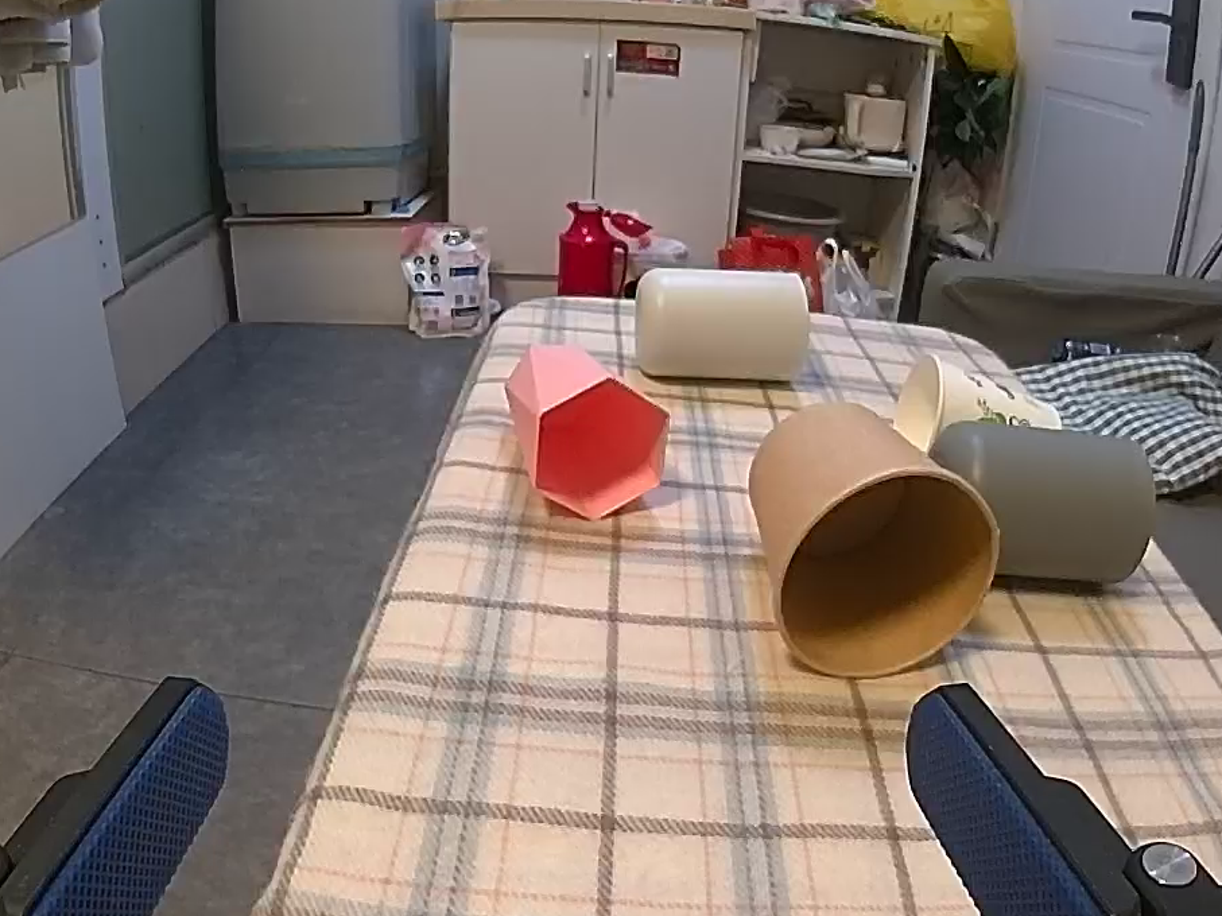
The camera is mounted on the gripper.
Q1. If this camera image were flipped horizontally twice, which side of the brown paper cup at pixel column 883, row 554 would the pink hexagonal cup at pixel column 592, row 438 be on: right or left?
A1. left

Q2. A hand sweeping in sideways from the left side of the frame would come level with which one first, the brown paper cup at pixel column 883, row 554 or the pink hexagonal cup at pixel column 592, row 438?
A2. the pink hexagonal cup

